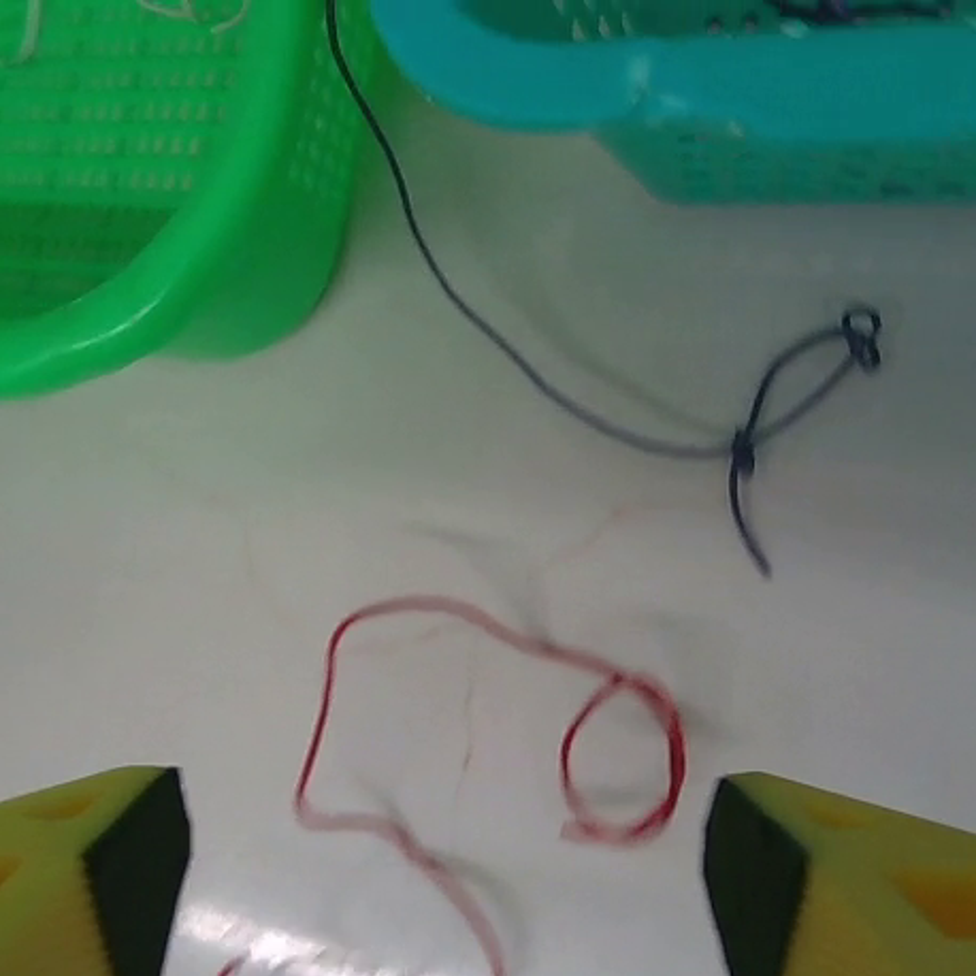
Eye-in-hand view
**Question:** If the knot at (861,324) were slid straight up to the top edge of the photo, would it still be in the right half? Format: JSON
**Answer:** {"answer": "yes"}

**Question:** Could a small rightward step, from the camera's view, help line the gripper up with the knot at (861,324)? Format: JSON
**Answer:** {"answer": "yes"}

